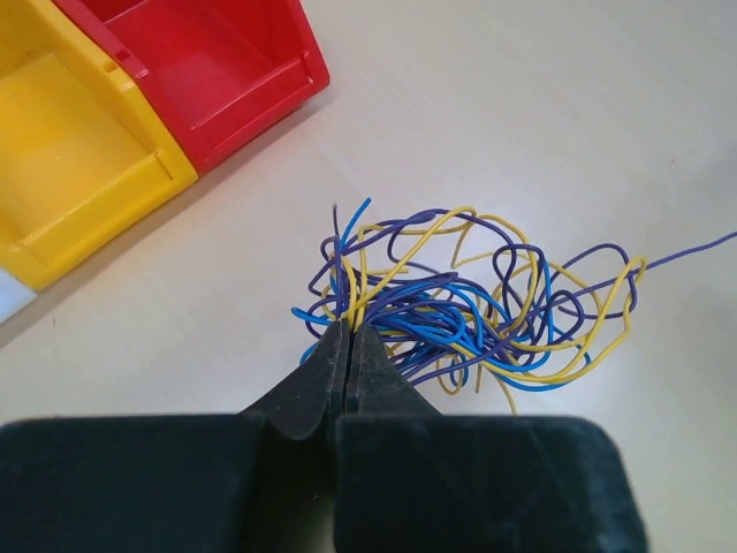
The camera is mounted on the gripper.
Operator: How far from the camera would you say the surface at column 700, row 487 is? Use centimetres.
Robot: 30.7 centimetres
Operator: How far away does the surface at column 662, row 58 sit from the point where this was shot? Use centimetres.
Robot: 41.8 centimetres
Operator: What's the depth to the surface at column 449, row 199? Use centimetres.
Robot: 34.9 centimetres
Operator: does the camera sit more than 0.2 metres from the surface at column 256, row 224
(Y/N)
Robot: Y
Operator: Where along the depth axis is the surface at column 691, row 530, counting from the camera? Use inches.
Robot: 11.7 inches
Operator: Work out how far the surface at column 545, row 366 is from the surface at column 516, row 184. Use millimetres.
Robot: 145 millimetres
